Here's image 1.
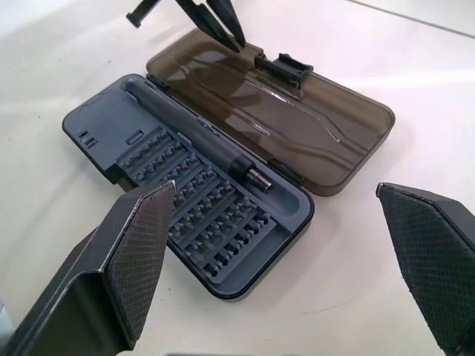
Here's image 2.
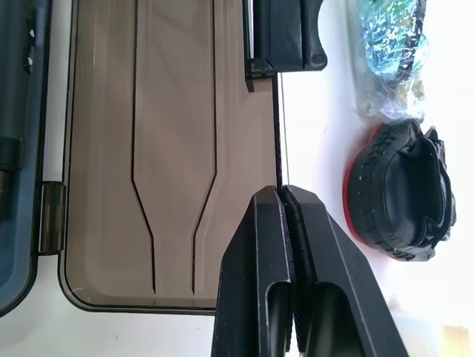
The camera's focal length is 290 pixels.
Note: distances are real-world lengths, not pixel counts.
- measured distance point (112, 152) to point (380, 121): 0.274 metres
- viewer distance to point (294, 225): 0.070 metres
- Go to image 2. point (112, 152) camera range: 0.147 metres
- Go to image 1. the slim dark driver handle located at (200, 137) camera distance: 0.206 metres
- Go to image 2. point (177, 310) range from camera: 0.136 metres
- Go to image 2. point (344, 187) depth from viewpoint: 0.289 metres
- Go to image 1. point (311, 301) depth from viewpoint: 0.156 metres
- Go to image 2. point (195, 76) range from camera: 0.143 metres
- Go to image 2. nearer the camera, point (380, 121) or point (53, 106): Point (53, 106)
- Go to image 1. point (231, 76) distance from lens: 0.253 metres
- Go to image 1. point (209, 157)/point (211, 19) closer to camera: Point (209, 157)
